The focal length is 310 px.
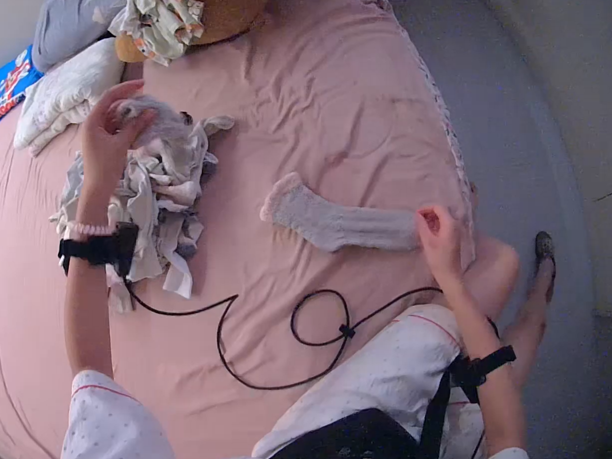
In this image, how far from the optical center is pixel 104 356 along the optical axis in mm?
304

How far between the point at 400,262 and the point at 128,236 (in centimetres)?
42.3

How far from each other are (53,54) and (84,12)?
177mm

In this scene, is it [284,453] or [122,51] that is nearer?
[284,453]

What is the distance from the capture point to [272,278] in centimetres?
52.4

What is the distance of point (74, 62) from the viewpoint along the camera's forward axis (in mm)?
613

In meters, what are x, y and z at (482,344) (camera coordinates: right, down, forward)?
(0.260, 0.156, 0.364)

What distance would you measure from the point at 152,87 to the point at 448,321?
2.590ft

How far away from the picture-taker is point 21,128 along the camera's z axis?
1.993 ft

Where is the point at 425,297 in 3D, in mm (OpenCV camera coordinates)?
(204, 110, 484)

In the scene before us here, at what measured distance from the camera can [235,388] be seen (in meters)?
0.495

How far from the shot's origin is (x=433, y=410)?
375 millimetres

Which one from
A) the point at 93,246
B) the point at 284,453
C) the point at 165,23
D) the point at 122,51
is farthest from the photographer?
the point at 122,51

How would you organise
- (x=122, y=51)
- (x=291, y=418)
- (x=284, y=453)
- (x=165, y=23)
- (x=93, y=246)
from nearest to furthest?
1. (x=93, y=246)
2. (x=284, y=453)
3. (x=291, y=418)
4. (x=165, y=23)
5. (x=122, y=51)

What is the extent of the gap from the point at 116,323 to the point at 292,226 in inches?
16.09

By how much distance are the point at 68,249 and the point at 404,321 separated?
482mm

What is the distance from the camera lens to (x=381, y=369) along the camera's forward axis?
1.283 feet

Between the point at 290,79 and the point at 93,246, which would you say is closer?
the point at 93,246

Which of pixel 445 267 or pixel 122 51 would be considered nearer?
pixel 445 267

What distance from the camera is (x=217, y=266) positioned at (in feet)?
1.750

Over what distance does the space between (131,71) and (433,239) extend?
2.699ft

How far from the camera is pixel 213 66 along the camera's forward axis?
0.617 meters

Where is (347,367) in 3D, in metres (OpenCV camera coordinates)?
(0.072, 0.210, 0.441)
